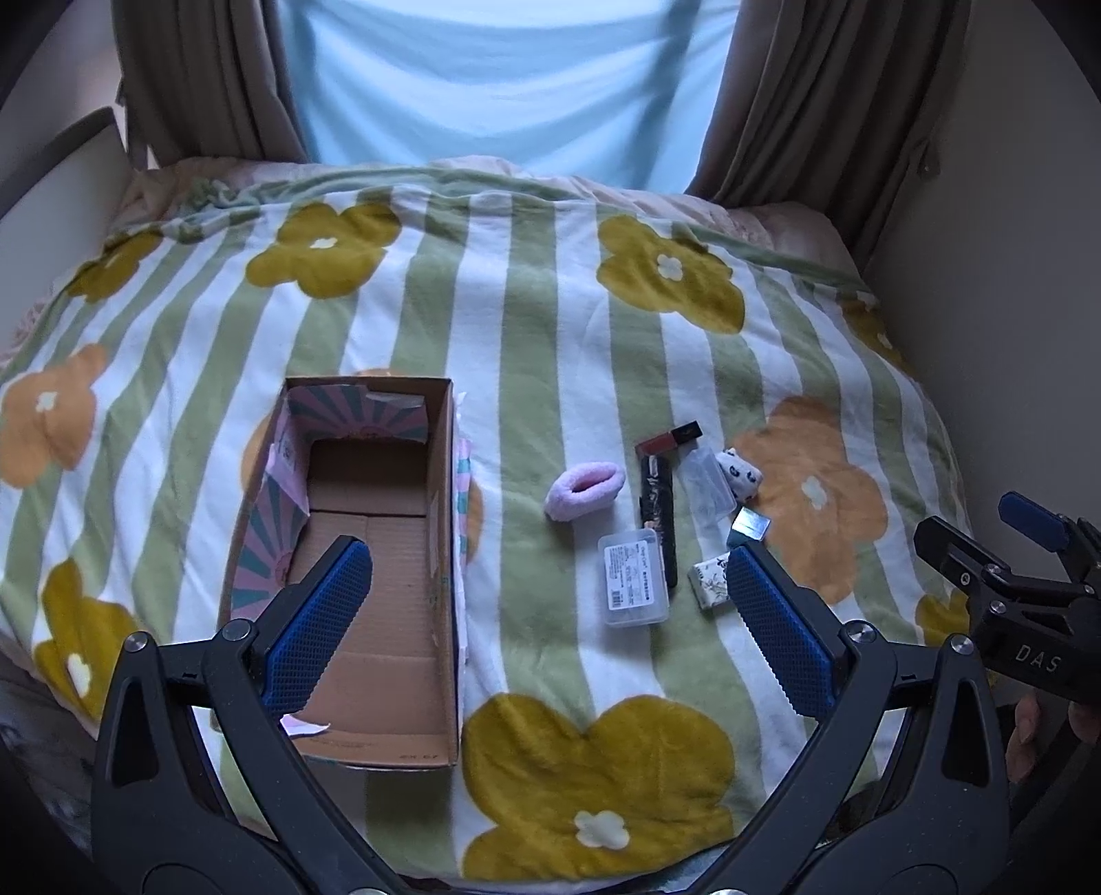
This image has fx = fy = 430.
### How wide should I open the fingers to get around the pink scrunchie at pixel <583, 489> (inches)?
1.9 in

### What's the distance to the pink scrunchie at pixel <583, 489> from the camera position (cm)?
40.2 cm

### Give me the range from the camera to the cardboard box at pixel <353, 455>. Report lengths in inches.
16.2 in

